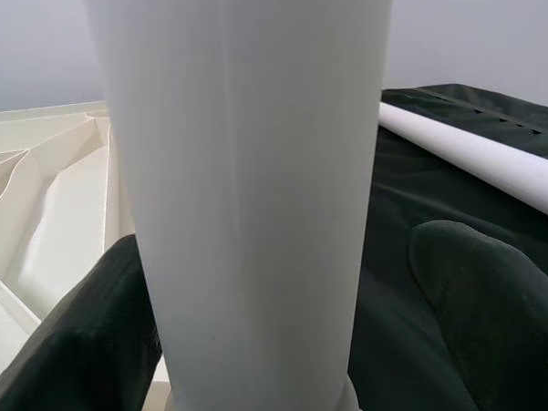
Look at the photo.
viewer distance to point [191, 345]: 2.5 in.
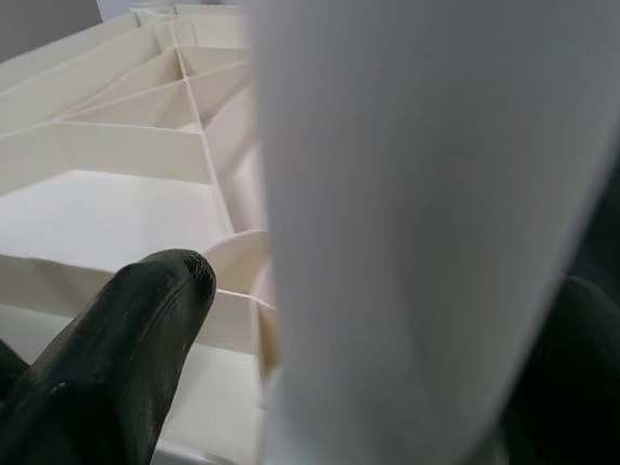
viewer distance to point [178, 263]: 3.3 in.
